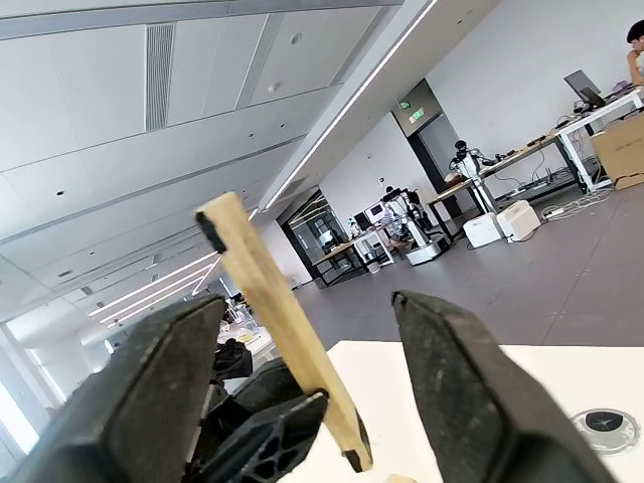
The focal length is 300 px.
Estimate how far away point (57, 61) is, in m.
1.701
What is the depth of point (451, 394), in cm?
6.5
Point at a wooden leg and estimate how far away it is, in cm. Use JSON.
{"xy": [222, 218], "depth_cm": 10.7}
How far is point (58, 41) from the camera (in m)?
1.607
